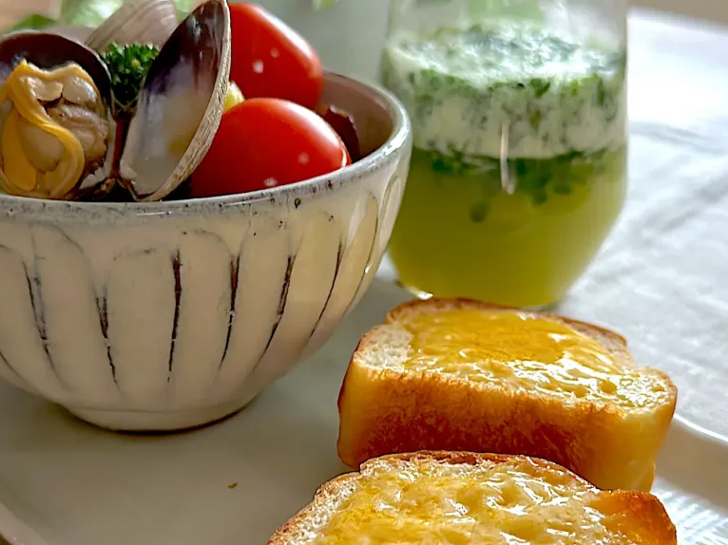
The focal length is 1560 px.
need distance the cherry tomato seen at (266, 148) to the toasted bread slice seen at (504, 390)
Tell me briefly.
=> Just about 7.0 cm.
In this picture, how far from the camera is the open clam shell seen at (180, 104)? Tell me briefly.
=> 32.1 cm or so.
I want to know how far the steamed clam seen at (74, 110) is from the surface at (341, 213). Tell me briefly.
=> Straight line: 5.9 cm.
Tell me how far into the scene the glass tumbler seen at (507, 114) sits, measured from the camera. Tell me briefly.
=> Roughly 37.1 cm from the viewpoint.
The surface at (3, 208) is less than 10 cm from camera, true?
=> no
